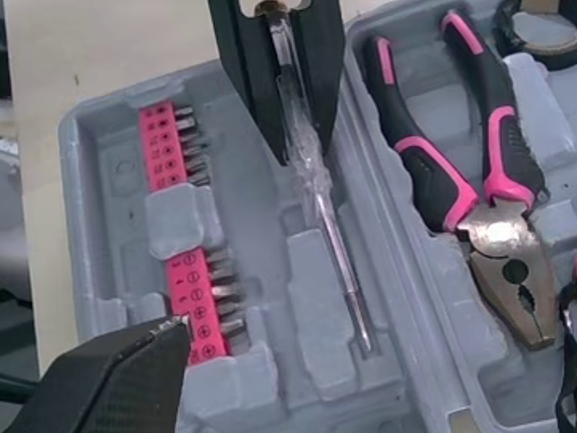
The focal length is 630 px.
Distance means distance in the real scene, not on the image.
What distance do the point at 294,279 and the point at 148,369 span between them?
6.08 inches

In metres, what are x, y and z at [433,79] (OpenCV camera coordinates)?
(0.064, -0.060, 0.280)

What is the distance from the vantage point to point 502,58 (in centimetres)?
28.5

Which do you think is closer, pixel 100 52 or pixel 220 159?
pixel 220 159

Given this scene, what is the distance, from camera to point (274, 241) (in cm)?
25.3

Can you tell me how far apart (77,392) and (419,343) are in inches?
6.27

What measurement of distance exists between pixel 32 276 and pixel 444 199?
0.580ft

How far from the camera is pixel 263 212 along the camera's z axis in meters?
0.261

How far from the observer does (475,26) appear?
288mm

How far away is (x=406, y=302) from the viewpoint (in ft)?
0.724

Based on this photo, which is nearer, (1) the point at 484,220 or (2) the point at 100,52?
(1) the point at 484,220

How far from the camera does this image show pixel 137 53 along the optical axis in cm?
33.4

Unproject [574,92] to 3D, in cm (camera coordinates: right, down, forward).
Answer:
(12.1, -5.3, 26.3)

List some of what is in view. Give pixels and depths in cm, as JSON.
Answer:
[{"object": "black tape roll", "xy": [547, 23], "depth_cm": 28.5}]

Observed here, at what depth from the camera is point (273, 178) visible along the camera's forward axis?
0.269 metres

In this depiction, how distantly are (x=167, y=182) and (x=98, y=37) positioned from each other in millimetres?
119

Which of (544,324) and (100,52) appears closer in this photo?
(544,324)

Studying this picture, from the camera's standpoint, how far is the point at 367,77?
0.278m
